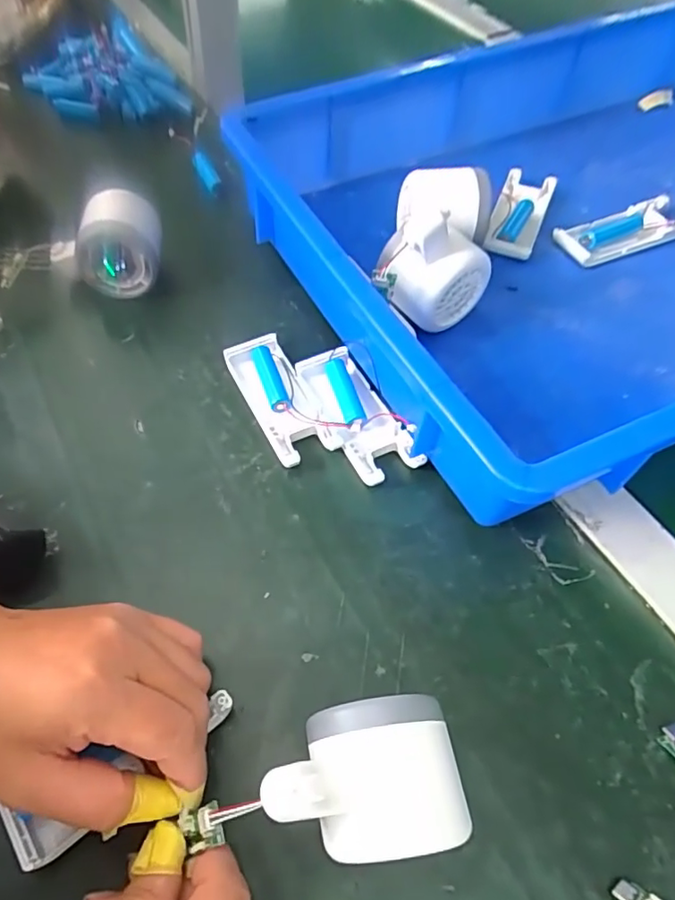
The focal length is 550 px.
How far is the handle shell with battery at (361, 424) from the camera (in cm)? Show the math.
Opposite edges: (323, 353), (382, 483)
Actual span ≈ 9.1 cm
Span in pixels = √((382 − 323)² + (483 − 353)²) = 143 px
Distance = focal length × actual span ÷ span in pixels = 550 × 9.1 ÷ 143 = 35.0 cm
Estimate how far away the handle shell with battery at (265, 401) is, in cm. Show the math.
Opposite edges: (232, 346), (298, 465)
Actual span ≈ 8.9 cm
Span in pixels = √((298 − 232)² + (465 − 346)²) = 136 px
Distance = focal length × actual span ÷ span in pixels = 550 × 8.9 ÷ 136 = 36.0 cm
